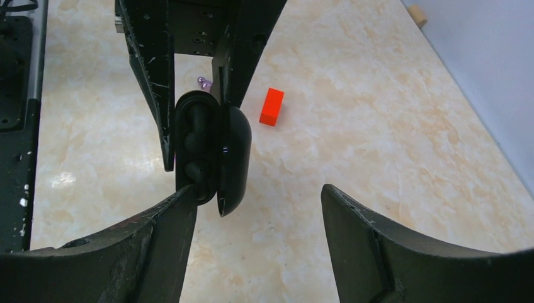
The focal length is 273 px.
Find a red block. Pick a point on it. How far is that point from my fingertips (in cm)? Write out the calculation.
Where the fingertips would meet: at (260, 191), depth ≈ 14.9 cm
Red block: at (270, 105), depth ≈ 39.9 cm
Forward = object depth - fingertip depth = 39.9 - 14.9 = 25.0 cm
Right of the fingertips ≈ 1.0 cm
Down from the fingertips ≈ -9.0 cm
Straight-line distance = √(forward² + right² + down²) = √(25.0² + 1.0² + (-9.0)²) = 26.6 cm
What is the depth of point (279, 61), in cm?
47.4
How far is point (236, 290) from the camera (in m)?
0.31
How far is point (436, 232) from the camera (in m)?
0.39
